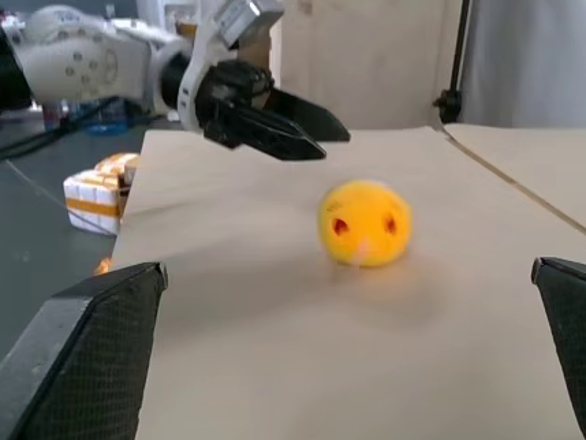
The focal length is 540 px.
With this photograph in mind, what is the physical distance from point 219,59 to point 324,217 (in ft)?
0.447

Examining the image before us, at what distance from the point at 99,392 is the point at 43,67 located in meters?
0.359

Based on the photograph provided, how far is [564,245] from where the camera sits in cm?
43.7

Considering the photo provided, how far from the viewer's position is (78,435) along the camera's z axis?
0.066m

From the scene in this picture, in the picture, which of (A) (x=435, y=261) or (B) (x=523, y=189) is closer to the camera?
(A) (x=435, y=261)

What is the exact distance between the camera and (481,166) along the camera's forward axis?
644 mm

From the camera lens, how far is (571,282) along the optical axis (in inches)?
3.42

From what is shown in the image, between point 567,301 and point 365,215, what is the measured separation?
286 millimetres

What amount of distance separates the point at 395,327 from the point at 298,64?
0.814 m

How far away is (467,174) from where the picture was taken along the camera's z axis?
24.25 inches

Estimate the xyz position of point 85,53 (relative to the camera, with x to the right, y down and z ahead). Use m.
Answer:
(-0.143, -0.114, 0.385)

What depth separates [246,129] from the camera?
1.270 ft

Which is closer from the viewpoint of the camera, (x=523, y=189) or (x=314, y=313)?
(x=314, y=313)

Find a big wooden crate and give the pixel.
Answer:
(365, 33)

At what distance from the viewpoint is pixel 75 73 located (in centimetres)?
38.6

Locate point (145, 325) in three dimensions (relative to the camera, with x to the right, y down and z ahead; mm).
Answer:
(-25, 18, 94)

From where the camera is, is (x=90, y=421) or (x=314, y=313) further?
(x=314, y=313)

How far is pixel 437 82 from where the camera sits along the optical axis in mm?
1164
